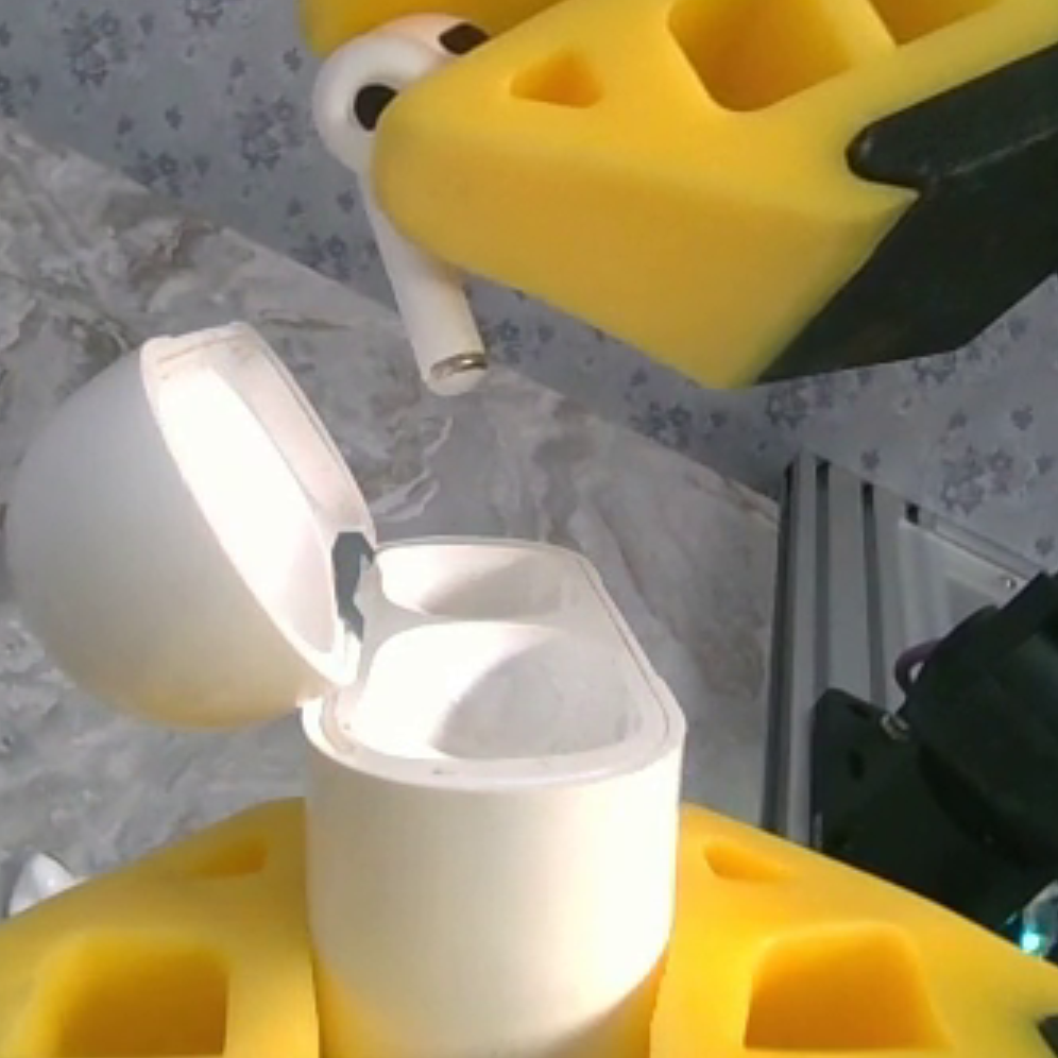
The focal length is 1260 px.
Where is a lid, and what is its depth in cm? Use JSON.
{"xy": [186, 501], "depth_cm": 5.9}
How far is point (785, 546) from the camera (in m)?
0.664
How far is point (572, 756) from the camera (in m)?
0.065
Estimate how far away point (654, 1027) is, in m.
0.062
